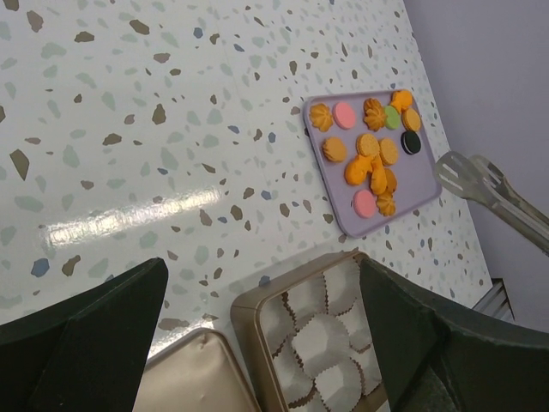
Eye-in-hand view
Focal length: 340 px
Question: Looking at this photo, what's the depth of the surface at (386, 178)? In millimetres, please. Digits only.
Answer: 559

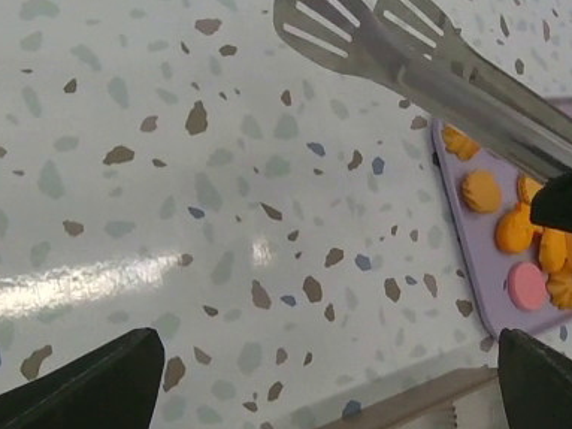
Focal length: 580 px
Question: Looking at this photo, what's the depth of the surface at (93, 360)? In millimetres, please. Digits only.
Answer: 119

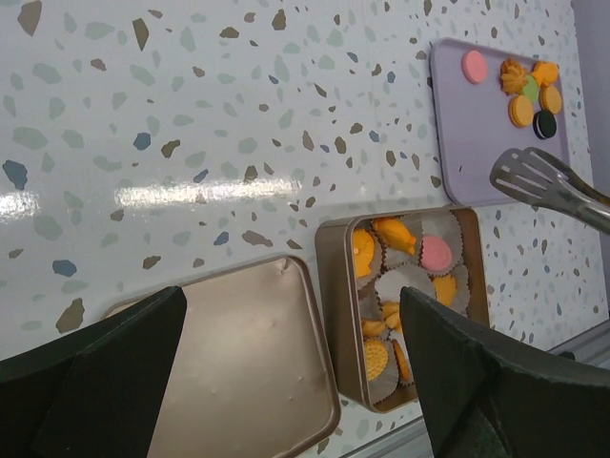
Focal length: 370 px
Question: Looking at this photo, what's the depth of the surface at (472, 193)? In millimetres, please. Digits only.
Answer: 501

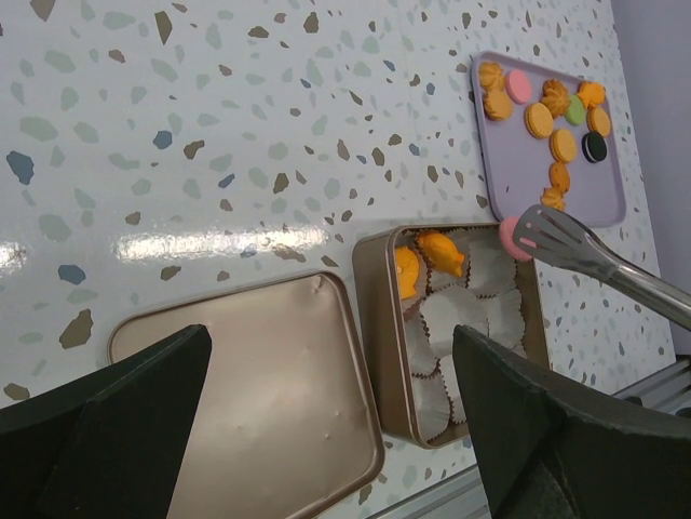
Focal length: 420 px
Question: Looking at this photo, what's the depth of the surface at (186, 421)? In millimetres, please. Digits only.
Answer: 125

